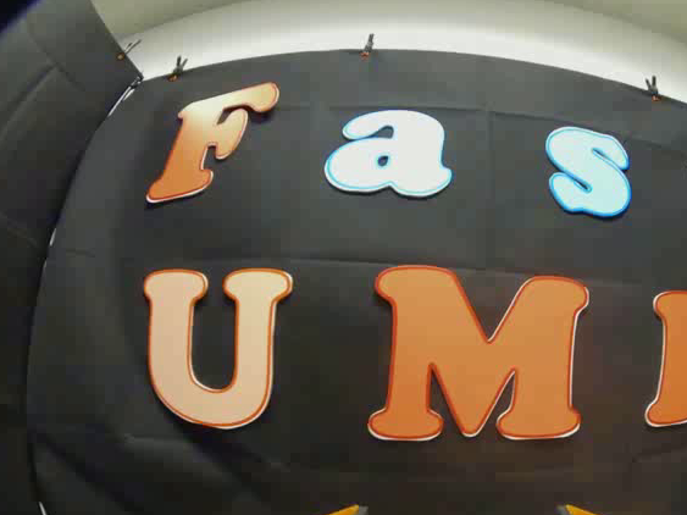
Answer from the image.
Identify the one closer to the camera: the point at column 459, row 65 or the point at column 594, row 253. point at column 594, row 253
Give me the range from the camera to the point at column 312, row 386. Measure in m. 0.615
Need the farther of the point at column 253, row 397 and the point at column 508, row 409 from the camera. point at column 253, row 397
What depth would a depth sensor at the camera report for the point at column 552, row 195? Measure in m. 0.610
